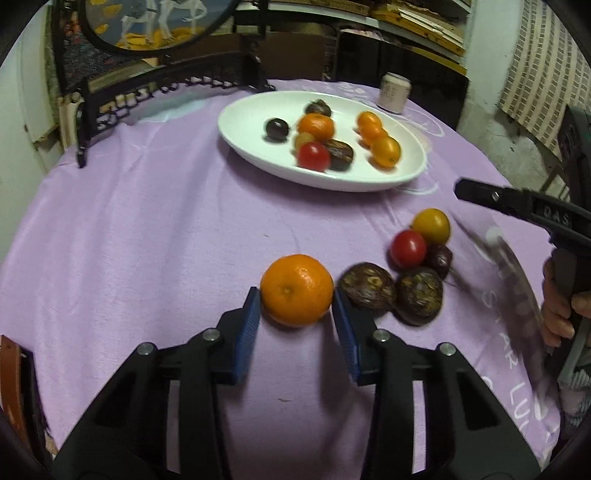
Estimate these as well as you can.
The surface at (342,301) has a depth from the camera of 4 inches.
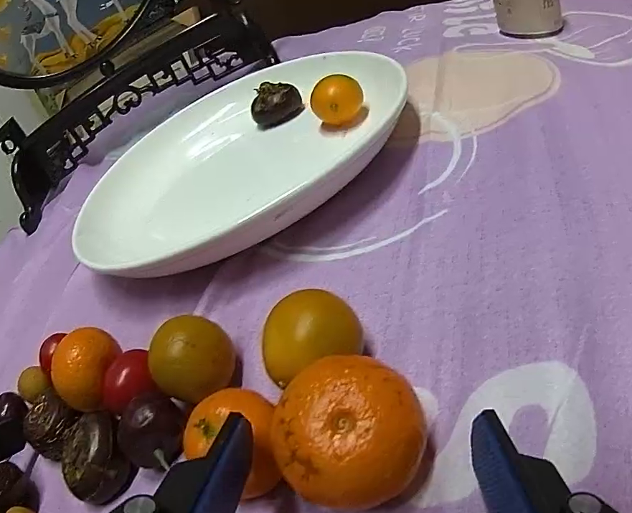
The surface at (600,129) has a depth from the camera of 8 inches.
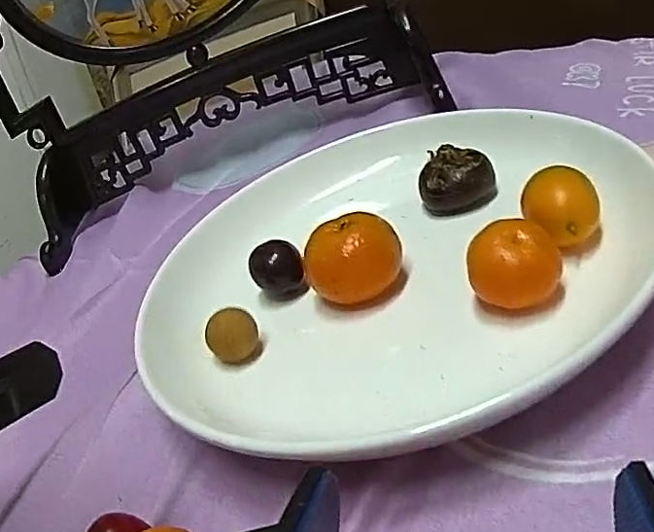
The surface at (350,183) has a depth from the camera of 15 inches.
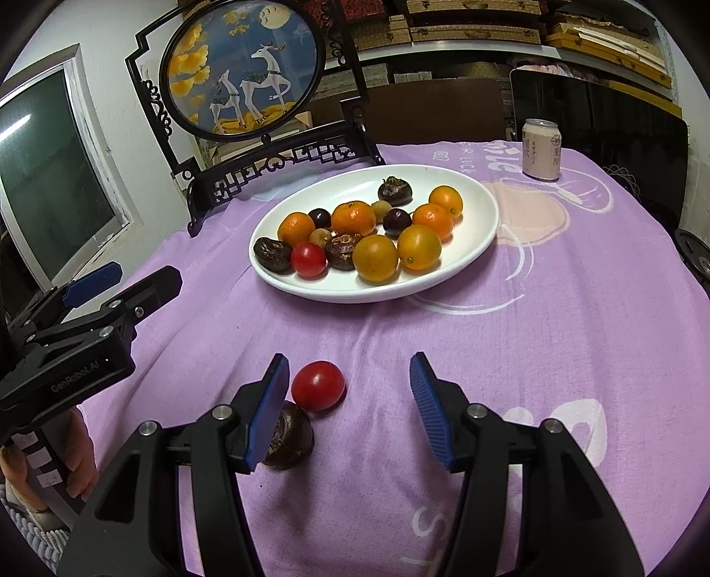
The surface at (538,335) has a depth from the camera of 6 inches.
